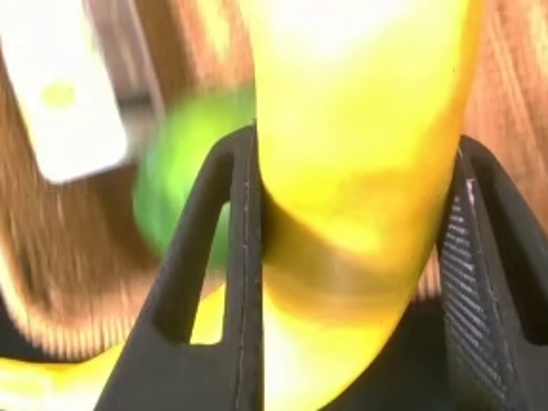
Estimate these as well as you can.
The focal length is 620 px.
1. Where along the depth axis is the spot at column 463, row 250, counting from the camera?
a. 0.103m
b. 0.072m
a. 0.103m
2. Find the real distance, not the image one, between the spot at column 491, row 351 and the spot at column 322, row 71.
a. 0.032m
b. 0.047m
b. 0.047m
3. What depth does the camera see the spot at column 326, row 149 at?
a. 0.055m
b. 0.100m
b. 0.100m
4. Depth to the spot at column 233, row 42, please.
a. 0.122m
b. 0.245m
b. 0.245m
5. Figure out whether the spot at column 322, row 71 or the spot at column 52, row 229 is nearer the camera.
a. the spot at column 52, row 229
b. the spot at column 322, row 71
b. the spot at column 322, row 71
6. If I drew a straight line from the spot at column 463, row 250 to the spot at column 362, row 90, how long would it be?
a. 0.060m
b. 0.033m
b. 0.033m
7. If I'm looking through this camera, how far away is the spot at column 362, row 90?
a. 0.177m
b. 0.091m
b. 0.091m
